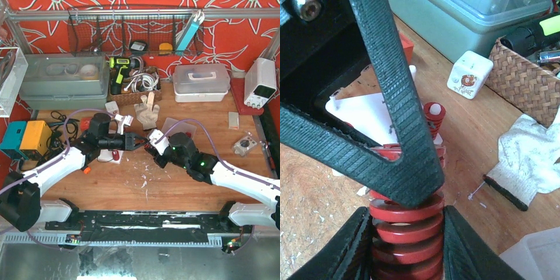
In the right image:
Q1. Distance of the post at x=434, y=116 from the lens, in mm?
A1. 291

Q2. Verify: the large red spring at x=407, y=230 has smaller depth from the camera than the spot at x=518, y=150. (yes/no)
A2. Yes.

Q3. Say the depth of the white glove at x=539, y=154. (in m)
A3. 0.351

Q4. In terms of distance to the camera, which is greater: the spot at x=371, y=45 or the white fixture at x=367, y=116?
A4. white fixture at x=367, y=116

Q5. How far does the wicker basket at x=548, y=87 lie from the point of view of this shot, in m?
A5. 0.370

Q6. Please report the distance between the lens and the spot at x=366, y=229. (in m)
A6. 0.079

